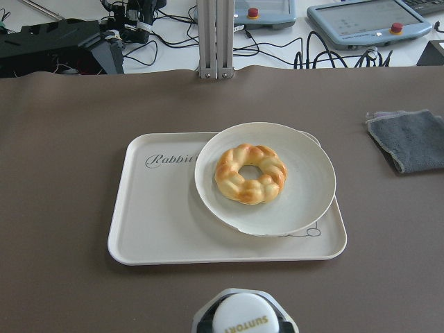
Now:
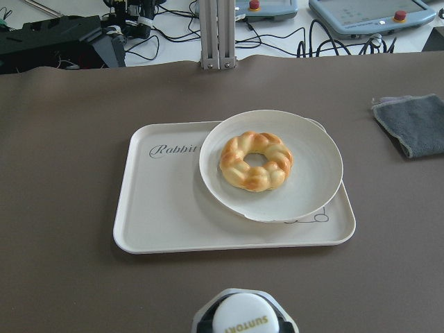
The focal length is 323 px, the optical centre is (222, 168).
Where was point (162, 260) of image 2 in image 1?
[156, 272]
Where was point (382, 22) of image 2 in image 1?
[379, 34]
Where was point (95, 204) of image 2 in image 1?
[90, 213]
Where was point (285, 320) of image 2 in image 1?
on the gripper
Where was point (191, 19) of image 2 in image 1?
[189, 25]
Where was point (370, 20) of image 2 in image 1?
[366, 31]
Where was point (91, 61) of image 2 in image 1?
[89, 66]
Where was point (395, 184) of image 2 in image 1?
[387, 200]
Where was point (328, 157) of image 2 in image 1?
[322, 172]
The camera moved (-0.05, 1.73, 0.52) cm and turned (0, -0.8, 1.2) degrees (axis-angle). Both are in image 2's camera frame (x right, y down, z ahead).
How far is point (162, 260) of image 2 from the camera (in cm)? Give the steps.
In image 1: (156, 272)
Lens distortion: small
Corrected for the turn = (156, 272) rotated by (0, 0.8, -1.2) degrees = (163, 273)
Disparity in y = 273 - 260 = 13 px
Pixels from centre = 273 - 168 = 105 px
Depth = (focal length * move down - pixels from centre * move ahead) / disparity = (323 * 1.73 - 105 * 0.52) / 13 = (558.79 - 54.6) / 13 = 504.19 / 13 = 38.8 cm
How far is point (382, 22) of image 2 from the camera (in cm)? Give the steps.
In image 1: (379, 34)
Lens distortion: small
Corrected for the turn = (379, 34) rotated by (0, 0.8, -1.2) degrees = (382, 30)
Disparity in y = 30 - 22 = 8 px, too small to triangulate
Depth ~ 87.6 cm
